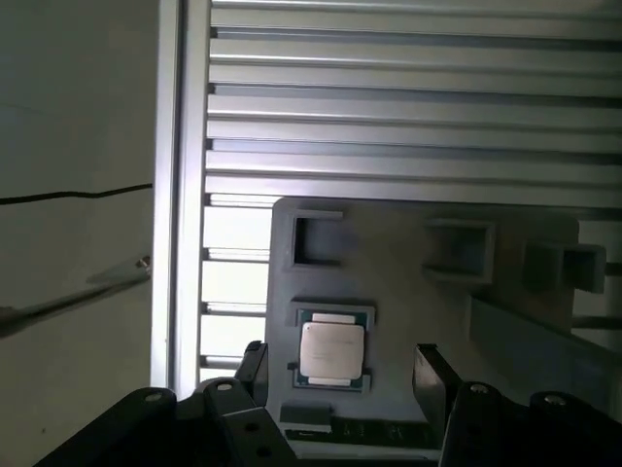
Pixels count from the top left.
Input: Not the pixel distance, the real one: how far is the spot at column 231, row 112 from the spot at column 308, row 144? A rough figure will do.
Output: 6cm
Input: From the camera's point of view, is the spot at column 231, row 112 more than 10cm away?
Output: yes
Input: Tell me if the spot at column 275, row 66 is nearer to the camera than 60cm.
Output: yes
Input: From the camera, how far is the spot at column 375, row 358? A rough figure will do.
Output: 27cm
Input: Depth to the spot at column 308, row 144, please. A rough figure will do.
Output: 27cm
Input: depth from camera for the spot at column 384, row 186
A rough figure will do.
Output: 27cm
Input: Guess how far the spot at column 509, row 17 is from the lens. A rough figure will do.
Output: 27cm
